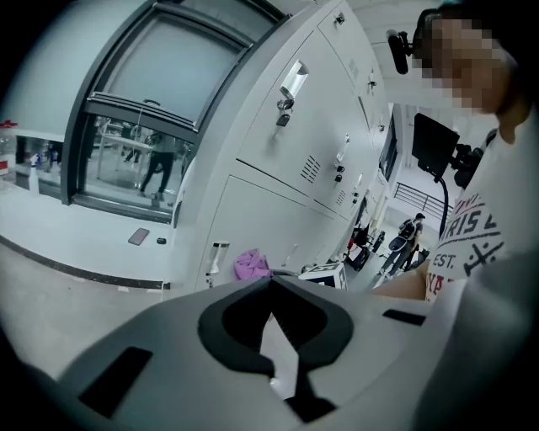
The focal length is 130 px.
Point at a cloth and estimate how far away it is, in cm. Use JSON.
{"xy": [250, 264], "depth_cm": 24.9}
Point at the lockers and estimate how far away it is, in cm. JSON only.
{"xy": [277, 160], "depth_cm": 26.7}
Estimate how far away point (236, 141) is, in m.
0.200
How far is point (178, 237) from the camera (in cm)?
42.5
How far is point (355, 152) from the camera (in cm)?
46.9
